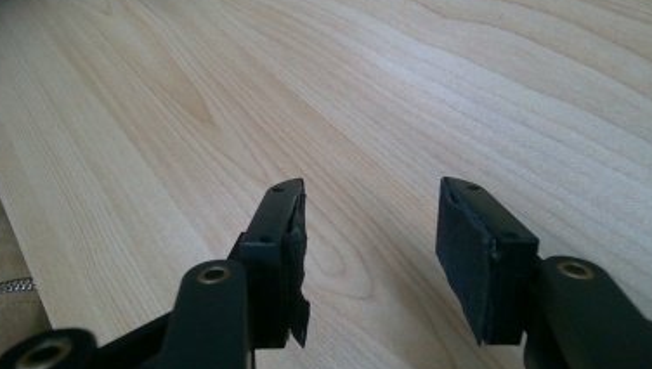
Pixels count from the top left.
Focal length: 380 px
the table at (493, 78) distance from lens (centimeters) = 14.6
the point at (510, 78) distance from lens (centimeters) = 14.4
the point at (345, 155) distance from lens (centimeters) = 15.8
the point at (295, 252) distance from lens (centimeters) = 8.0
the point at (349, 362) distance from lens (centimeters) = 12.8
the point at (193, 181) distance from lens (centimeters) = 18.2
